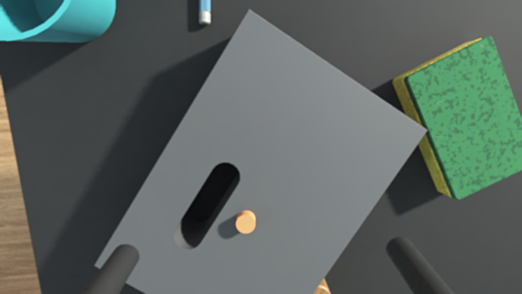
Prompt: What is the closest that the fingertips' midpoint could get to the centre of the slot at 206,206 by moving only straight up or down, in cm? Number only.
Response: 3.8

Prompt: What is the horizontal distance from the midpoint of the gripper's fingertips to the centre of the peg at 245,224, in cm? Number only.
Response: 2.5

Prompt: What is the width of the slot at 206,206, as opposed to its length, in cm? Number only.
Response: 2.0

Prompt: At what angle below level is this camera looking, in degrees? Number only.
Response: 82

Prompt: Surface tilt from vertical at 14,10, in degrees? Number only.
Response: 10

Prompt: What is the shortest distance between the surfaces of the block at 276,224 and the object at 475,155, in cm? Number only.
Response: 1.2

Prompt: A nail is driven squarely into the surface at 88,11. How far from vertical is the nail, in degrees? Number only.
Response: 80

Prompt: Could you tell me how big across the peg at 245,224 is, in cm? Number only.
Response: 1.3

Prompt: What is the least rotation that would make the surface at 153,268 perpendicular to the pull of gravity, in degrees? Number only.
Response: 0

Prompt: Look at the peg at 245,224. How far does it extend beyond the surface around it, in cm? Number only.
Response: 0.8

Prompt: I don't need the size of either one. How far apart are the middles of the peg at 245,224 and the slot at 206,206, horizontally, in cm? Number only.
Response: 2.9

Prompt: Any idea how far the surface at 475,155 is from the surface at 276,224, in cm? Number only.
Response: 16.5

